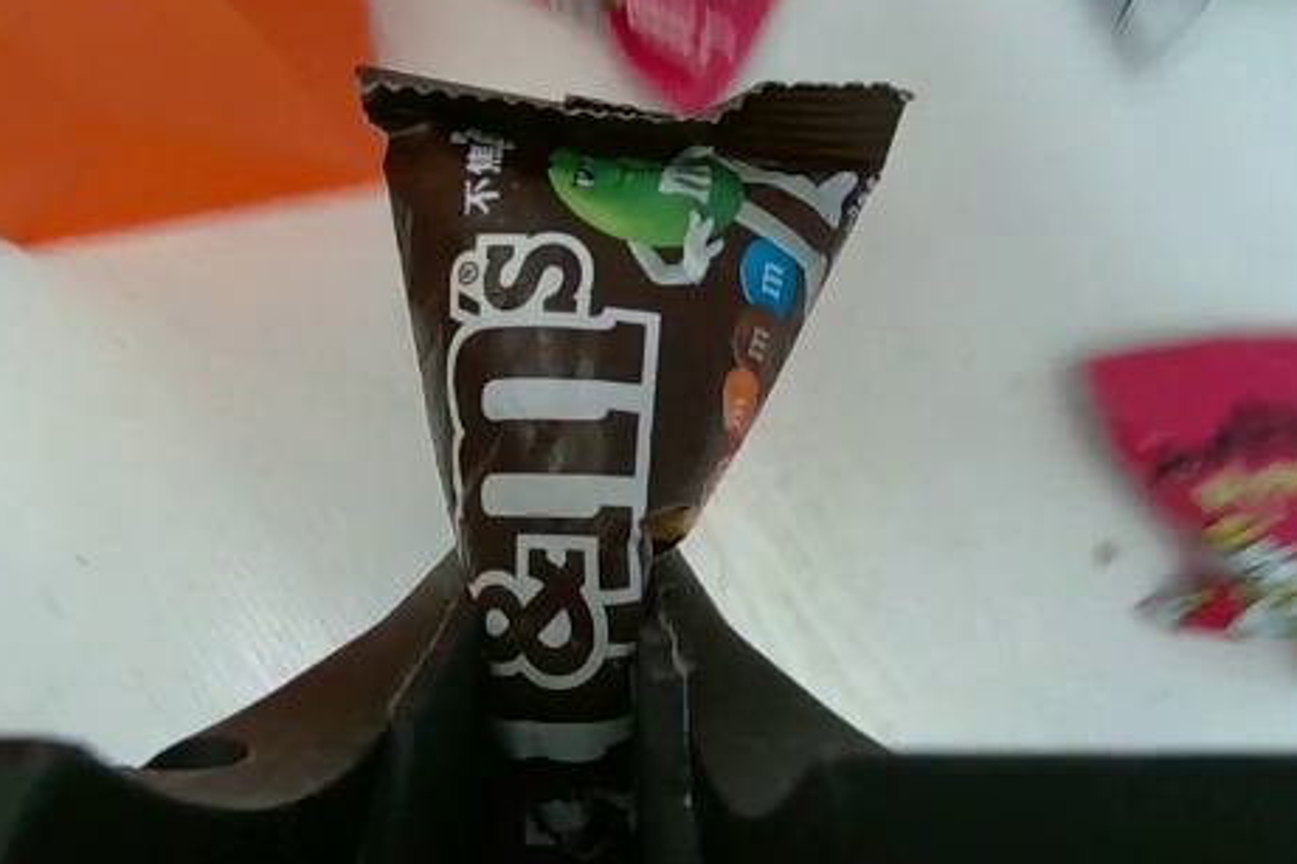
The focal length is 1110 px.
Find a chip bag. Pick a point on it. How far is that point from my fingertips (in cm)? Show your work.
Where the fingertips would meet: at (570, 556), depth ≈ 14.9 cm
Chip bag: at (1239, 432), depth ≈ 27.9 cm
Ahead = object depth − fingertip depth = 27.9 − 14.9 = 13.0 cm
Right of the fingertips ≈ 16.5 cm
Down from the fingertips ≈ -1.7 cm
Total distance = √(ahead² + right² + down²) = √(13.0² + 16.5² + (-1.7)²) = 21.1 cm
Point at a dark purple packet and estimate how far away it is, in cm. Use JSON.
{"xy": [611, 263], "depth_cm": 11.1}
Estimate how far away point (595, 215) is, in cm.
11.2
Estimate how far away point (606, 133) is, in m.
0.11
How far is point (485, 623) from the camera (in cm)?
11.0
